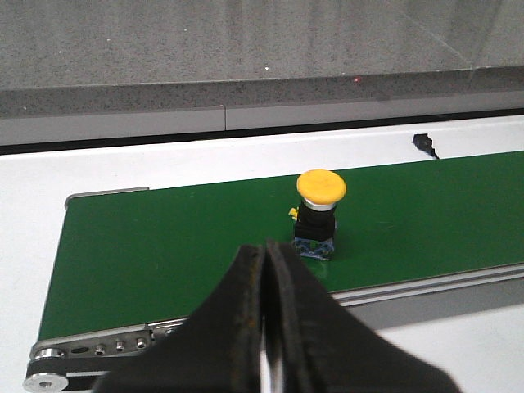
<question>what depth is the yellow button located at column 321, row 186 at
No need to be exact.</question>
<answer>approx. 31 cm</answer>
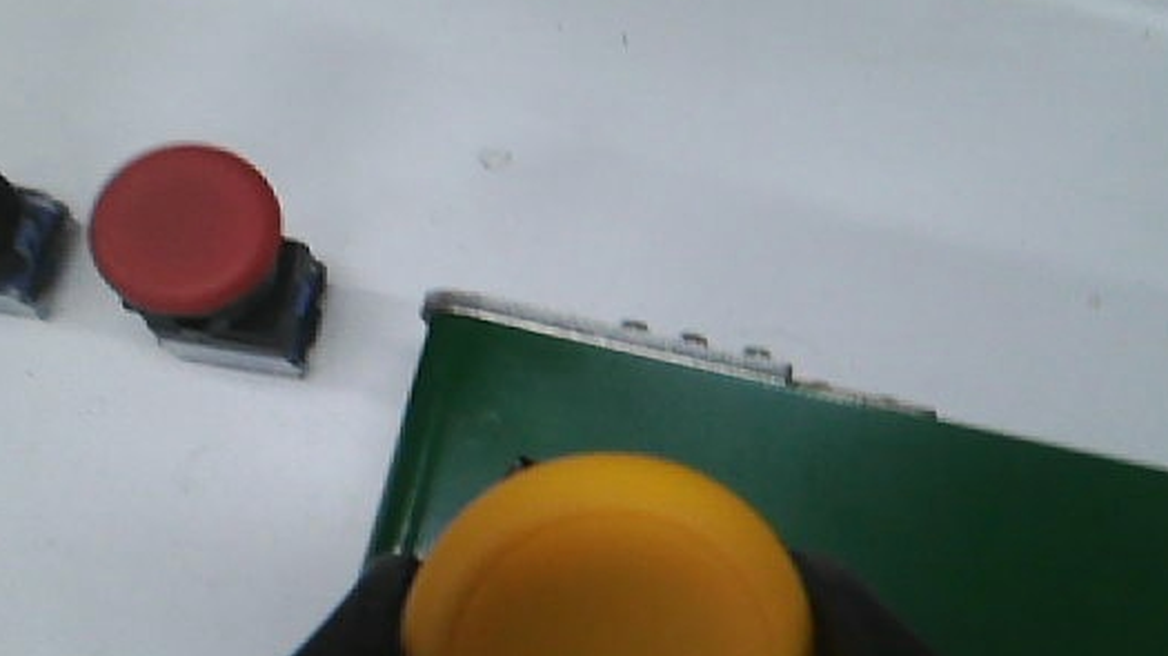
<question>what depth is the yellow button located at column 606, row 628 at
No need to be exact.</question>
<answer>approx. 10 cm</answer>
